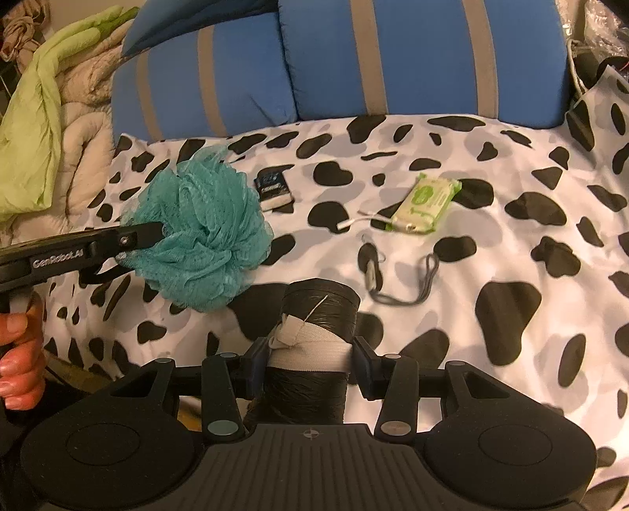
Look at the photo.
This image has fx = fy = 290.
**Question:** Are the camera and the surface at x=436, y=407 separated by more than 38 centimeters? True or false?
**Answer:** false

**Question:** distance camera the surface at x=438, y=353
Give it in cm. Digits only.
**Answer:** 23.5

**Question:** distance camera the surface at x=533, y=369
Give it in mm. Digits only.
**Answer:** 192

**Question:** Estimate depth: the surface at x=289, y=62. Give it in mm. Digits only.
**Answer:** 508

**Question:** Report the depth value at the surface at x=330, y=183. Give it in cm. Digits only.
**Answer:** 44.2

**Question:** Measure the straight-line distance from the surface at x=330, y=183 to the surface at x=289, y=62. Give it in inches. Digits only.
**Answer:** 12.8

